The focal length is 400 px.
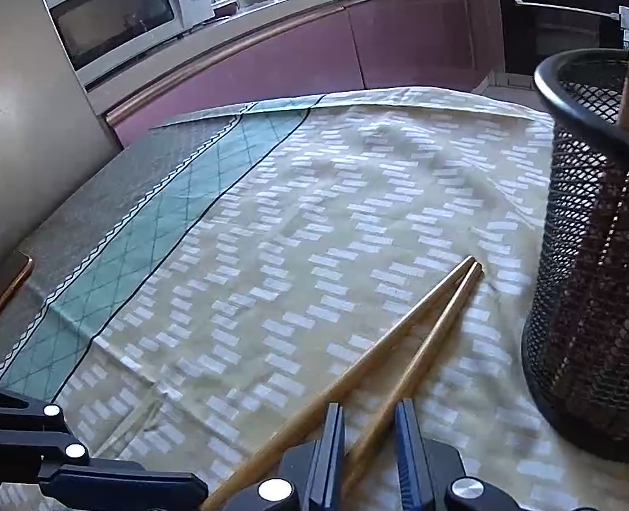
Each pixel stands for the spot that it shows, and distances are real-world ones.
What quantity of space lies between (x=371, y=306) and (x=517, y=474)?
0.288 ft

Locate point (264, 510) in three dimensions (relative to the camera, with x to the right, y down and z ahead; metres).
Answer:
(-0.011, 0.050, 0.067)

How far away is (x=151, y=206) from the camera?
0.301 m

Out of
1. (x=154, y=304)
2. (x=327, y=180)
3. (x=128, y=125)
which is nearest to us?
(x=154, y=304)

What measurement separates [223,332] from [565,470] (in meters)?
0.149

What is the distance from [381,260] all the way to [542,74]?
119 millimetres

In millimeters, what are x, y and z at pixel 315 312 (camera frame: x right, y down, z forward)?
(0, 24, 168)

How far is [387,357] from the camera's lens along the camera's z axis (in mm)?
140

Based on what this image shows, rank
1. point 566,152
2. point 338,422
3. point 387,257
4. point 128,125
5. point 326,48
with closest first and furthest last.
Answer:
1. point 566,152
2. point 338,422
3. point 387,257
4. point 128,125
5. point 326,48

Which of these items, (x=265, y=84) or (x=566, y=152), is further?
(x=265, y=84)

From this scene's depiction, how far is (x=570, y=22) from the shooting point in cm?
153.9

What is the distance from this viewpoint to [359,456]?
0.372ft

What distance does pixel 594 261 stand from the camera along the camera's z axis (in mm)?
69

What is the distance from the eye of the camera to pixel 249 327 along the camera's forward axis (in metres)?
0.174

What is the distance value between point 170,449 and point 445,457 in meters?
0.109

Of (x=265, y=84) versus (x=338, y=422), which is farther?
(x=265, y=84)

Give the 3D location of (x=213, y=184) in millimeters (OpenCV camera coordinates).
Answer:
(-76, -54, 289)

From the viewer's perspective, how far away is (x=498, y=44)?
188.3cm

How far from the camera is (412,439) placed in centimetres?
9.3

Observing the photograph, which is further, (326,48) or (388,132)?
(326,48)

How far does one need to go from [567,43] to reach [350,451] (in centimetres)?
238.6

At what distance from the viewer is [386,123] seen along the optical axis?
0.895 ft
